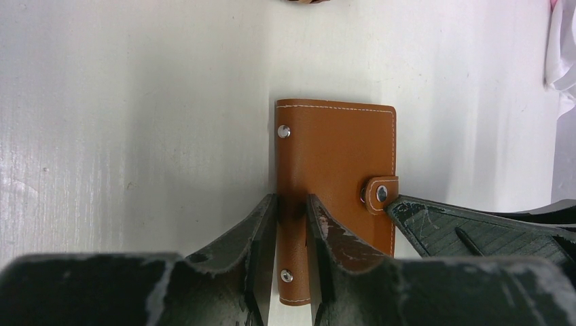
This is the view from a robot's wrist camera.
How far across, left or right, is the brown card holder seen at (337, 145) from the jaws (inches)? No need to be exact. 1 in to the right
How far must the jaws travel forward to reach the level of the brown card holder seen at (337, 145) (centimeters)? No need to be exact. Approximately 2 cm
